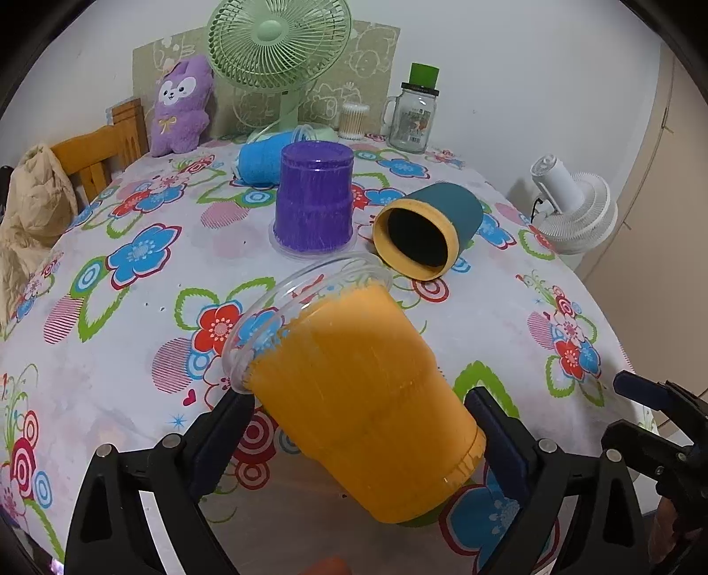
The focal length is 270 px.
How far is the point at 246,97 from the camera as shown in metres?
0.42

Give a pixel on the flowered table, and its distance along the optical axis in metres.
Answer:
(133,319), 0.151 metres

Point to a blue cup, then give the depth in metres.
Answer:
(261, 164), 0.257 metres

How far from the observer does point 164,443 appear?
6.3cm

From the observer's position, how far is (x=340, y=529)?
0.313ft

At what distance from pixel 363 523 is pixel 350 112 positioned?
595 mm

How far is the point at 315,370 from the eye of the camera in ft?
0.25

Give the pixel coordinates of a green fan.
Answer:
[279,49]

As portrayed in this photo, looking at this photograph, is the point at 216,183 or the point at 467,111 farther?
the point at 467,111

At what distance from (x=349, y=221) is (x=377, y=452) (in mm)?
177

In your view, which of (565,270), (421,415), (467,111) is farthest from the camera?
(467,111)

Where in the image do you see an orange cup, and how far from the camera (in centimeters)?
(363, 398), 7.6 centimeters

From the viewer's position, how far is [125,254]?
0.629 feet

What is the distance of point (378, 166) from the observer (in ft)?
1.23

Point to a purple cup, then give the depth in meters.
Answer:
(314, 208), 0.181 meters

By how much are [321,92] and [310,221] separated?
0.49 m

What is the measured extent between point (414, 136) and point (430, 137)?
0.588 ft

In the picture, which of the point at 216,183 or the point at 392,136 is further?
the point at 392,136

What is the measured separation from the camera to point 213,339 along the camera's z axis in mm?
153

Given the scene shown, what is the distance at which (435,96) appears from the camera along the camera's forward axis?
0.38 metres

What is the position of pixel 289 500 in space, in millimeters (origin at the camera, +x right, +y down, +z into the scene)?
(-32, 90, 102)

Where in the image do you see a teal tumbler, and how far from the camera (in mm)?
(425, 235), 235 mm

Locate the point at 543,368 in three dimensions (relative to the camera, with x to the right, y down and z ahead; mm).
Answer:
(142, 46, 169)
